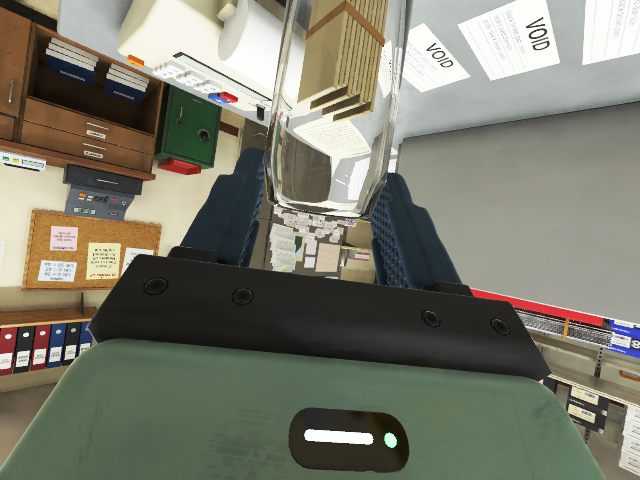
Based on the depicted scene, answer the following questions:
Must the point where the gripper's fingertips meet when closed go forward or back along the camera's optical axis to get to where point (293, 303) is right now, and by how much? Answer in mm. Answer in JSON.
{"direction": "back", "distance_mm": 88}

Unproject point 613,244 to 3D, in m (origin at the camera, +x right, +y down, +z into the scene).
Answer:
(0.417, 0.006, 0.405)

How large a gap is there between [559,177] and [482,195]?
0.112m

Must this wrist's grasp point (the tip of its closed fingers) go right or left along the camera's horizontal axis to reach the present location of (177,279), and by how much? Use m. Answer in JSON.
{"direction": "left", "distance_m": 0.031}

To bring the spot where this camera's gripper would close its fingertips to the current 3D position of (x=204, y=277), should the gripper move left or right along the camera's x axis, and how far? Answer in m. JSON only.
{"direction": "left", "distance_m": 0.026}

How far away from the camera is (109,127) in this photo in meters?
1.802

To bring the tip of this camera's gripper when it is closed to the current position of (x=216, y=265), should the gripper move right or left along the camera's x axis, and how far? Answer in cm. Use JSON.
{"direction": "left", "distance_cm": 2.5}

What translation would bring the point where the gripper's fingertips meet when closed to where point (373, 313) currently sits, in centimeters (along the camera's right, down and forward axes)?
(1.1, 4.6, -8.6)

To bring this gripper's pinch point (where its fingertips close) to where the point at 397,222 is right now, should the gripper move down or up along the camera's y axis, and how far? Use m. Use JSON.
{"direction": "down", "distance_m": 0.022}

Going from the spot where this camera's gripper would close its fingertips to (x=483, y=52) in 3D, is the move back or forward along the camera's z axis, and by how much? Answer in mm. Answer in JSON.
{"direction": "forward", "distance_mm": 201}

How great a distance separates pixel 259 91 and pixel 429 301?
15.97 inches

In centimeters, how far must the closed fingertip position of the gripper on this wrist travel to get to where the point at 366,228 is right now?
468.1

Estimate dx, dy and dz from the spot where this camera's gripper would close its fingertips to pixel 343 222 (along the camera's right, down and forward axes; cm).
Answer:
(16.8, -9.6, 189.5)

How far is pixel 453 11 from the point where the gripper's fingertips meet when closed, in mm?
294

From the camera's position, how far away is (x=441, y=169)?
1.944 feet

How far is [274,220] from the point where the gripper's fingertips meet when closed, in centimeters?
150.7

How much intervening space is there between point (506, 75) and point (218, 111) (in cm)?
250.5

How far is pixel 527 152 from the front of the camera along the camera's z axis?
48.9cm

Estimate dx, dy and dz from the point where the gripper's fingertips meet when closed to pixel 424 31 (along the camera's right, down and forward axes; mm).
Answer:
(121, -213, 181)

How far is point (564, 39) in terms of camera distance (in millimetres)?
315
